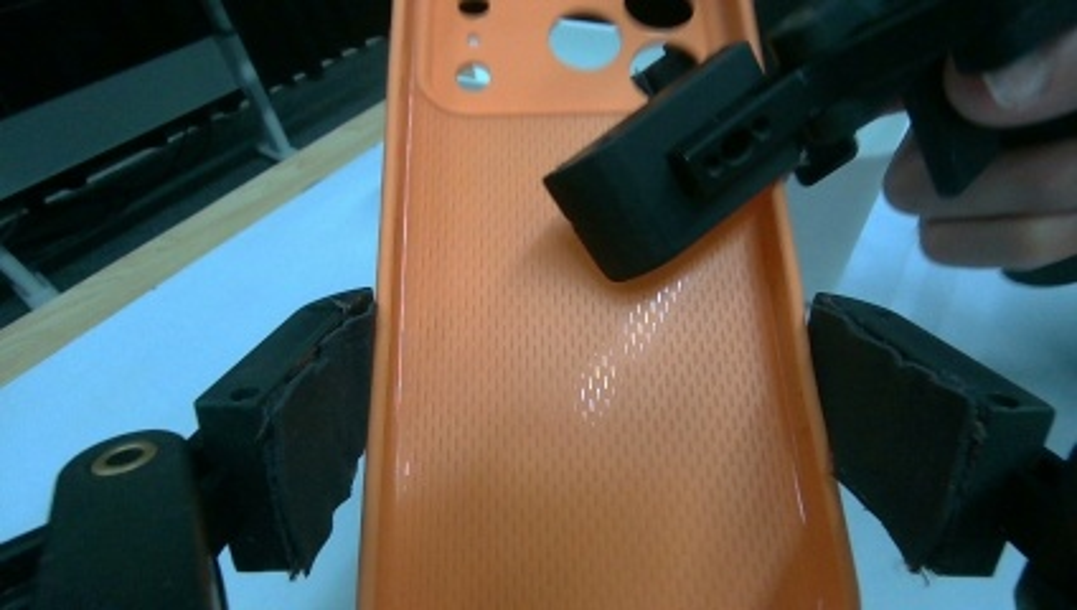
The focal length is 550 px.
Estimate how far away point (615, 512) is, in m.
0.086
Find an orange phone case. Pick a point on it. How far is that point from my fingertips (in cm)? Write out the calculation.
Where the fingertips would meet: pixel (589, 337), depth: about 11.2 cm
Orange phone case: pixel (600, 461), depth: about 8.9 cm
Forward = object depth - fingertip depth = 8.9 - 11.2 = -2.3 cm
Right of the fingertips: about 0.0 cm
Down from the fingertips: about 1.8 cm
Straight-line distance = sqrt(forward^2 + right^2 + down^2) = sqrt((-2.3)^2 + 0.0^2 + 1.8^2) = 2.9 cm
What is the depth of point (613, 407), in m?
0.091
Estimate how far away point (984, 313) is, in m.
0.277
